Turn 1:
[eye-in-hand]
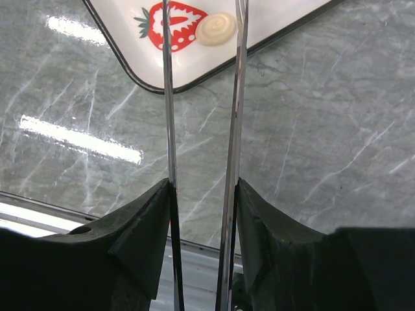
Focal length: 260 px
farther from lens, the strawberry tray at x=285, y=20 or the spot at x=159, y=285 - The spot at x=159, y=285.
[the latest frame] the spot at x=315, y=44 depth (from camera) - 257 millimeters.
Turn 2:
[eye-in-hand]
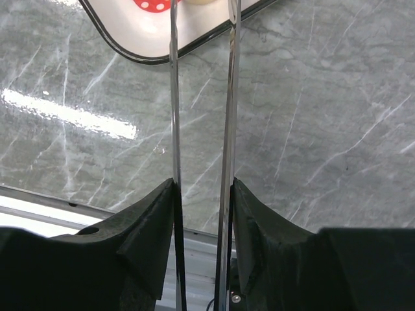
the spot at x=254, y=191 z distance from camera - 258 millimeters.
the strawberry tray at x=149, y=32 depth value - 208 millimeters.
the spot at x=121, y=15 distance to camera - 203 millimeters.
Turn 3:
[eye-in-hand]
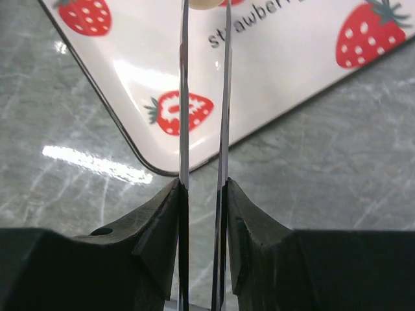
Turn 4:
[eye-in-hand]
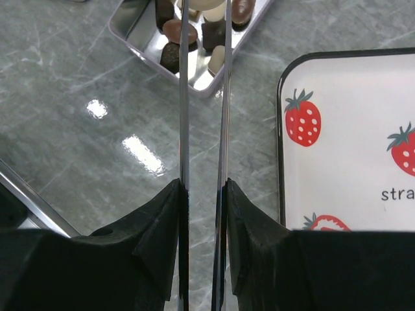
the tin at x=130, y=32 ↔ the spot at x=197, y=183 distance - 187 millimeters.
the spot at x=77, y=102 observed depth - 294 millimeters.
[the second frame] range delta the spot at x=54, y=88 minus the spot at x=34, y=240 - 181 millimeters.
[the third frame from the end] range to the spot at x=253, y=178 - 254 millimeters.
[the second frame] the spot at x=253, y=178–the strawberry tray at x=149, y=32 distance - 162 millimeters.
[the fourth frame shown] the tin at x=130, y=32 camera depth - 284 millimeters.
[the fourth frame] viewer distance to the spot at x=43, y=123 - 297 millimeters.
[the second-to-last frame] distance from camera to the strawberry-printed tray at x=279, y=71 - 264 millimeters.
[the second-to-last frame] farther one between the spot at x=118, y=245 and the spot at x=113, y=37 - The spot at x=113, y=37.
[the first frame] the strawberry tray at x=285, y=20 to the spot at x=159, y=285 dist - 307 millimeters.
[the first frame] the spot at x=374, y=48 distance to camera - 261 millimeters.
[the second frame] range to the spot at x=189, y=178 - 249 millimeters.
